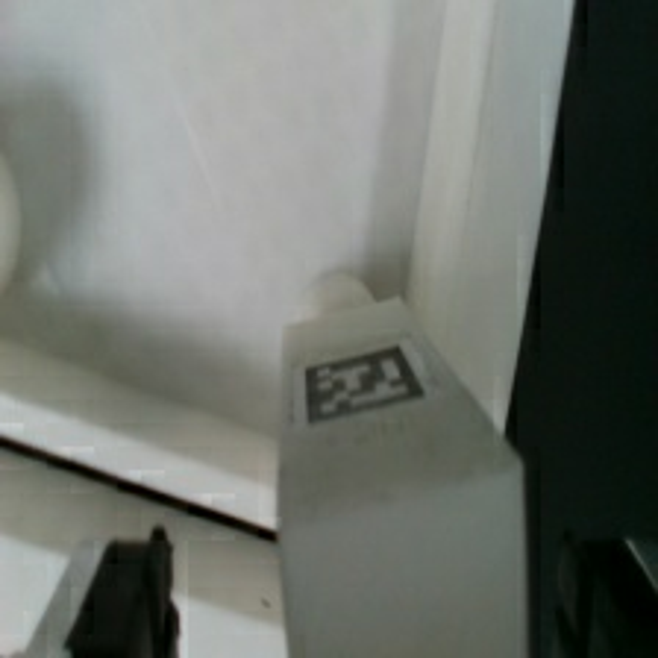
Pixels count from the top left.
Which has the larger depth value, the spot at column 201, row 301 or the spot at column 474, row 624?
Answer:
spot at column 201, row 301
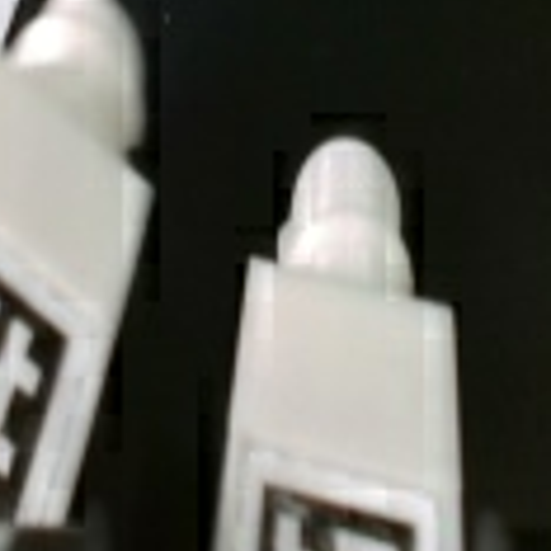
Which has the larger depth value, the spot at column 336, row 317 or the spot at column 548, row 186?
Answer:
spot at column 548, row 186
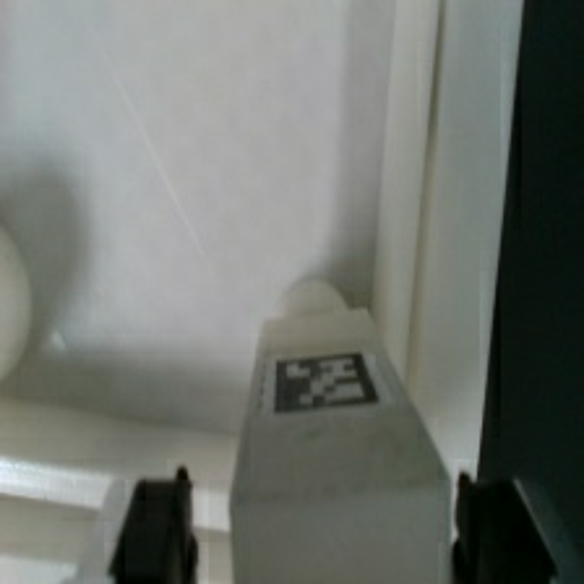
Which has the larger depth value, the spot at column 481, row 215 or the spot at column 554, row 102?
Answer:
spot at column 554, row 102
